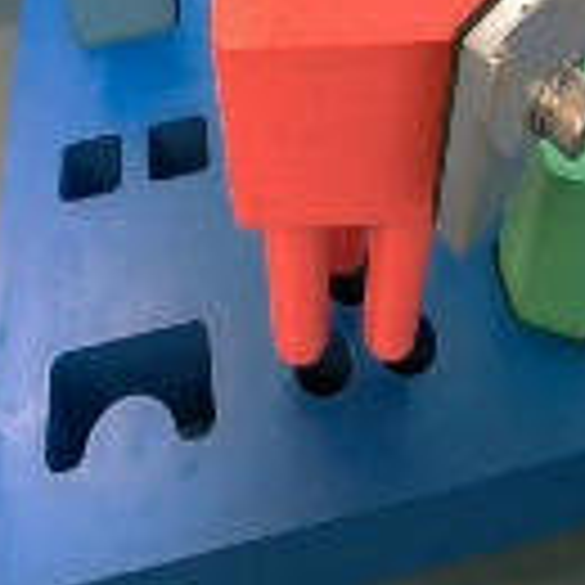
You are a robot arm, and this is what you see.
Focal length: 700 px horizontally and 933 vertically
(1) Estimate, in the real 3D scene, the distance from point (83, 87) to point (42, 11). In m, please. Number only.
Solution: 0.048
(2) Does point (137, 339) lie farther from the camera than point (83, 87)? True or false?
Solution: false
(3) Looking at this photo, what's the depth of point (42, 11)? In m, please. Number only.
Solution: 0.311
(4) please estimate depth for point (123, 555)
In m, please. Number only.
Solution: 0.199
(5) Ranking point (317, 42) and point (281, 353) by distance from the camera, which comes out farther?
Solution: point (281, 353)
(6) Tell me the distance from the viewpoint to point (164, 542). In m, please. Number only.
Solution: 0.199
